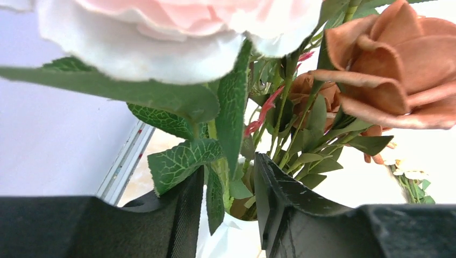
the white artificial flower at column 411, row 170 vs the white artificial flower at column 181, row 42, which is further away the white artificial flower at column 411, row 170
